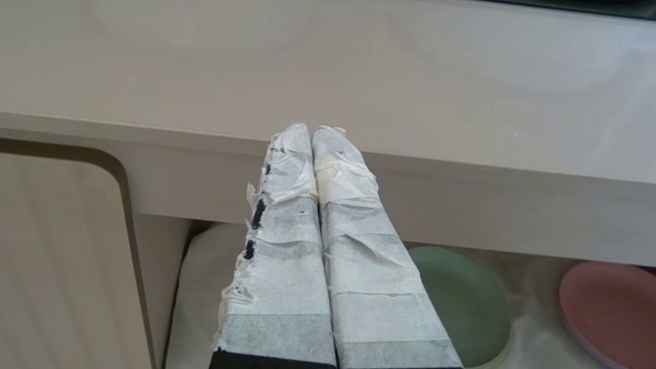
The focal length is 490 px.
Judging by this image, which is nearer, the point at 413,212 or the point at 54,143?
the point at 54,143

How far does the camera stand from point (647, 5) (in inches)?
24.54

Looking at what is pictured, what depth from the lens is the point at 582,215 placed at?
39.3cm

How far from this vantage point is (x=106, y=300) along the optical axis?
44.4cm

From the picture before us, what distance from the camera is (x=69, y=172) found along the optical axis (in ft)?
1.091

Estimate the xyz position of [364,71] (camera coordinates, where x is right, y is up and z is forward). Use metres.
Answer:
(0.030, 0.094, 0.409)

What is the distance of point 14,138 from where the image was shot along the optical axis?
0.321m

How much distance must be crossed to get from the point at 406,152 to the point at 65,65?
256 mm

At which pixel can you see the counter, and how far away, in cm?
(269, 68), 38.6 cm

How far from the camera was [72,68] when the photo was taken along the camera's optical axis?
33.9 cm

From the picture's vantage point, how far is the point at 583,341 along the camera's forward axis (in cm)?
74.6

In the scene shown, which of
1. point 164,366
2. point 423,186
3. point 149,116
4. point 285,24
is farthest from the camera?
point 164,366

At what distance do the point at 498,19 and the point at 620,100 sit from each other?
149 millimetres

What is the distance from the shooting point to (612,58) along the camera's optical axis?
50.6 centimetres

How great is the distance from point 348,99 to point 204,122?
11.2 centimetres

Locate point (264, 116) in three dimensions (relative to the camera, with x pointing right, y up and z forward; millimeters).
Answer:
(-44, 48, 339)

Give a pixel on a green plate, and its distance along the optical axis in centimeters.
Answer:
[464, 304], 78.2 centimeters

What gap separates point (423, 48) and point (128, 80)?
0.262 metres

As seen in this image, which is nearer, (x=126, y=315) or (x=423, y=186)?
(x=423, y=186)

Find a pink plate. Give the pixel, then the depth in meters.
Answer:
[634, 321], 0.803 meters
